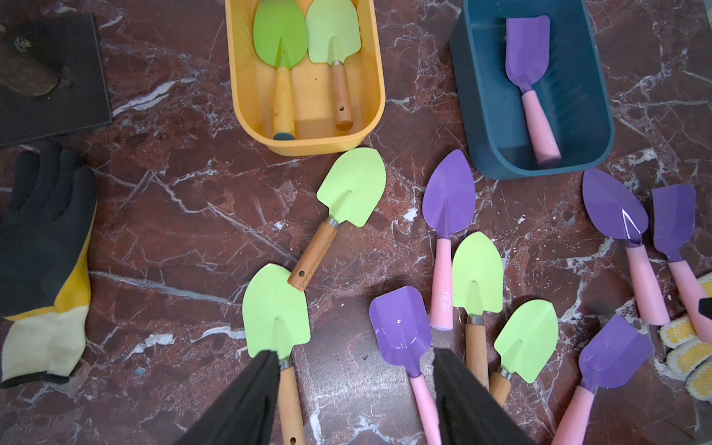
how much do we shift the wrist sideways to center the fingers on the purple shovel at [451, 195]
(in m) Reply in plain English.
The arm's lateral step to align the jaws with the purple shovel at [451, 195] is 0.13 meters to the right.
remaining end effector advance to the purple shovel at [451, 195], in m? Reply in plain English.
The forward offset of the purple shovel at [451, 195] from the gripper's fingertips along the gripper's axis is 0.25 meters.
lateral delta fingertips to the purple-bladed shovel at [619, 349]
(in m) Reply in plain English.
I need to move sideways to line up with the purple-bladed shovel at [619, 349], and the move is 0.36 meters to the right.
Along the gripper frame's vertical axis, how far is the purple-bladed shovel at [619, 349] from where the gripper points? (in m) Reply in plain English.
The gripper's vertical error to the purple-bladed shovel at [619, 349], expressed in its own frame, is 0.21 meters down.
